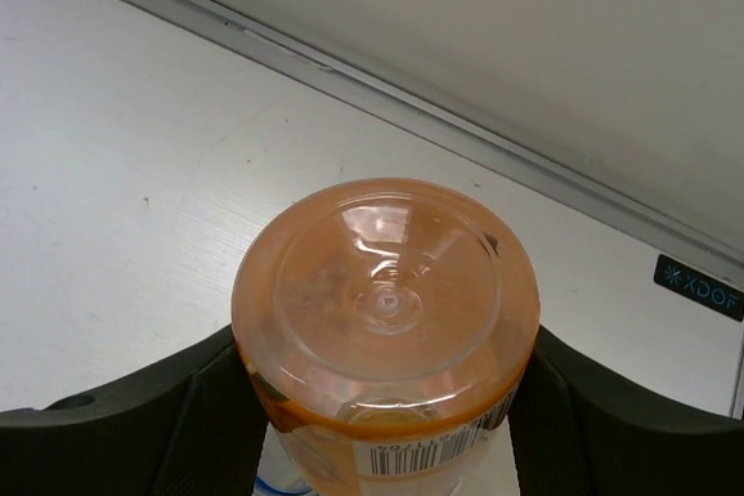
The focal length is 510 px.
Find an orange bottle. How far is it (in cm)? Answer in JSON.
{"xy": [388, 308], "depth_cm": 10.7}
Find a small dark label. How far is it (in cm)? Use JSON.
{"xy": [673, 275], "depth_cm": 52.4}
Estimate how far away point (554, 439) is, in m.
0.09
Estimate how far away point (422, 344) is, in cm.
10.1
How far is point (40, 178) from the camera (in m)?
0.42
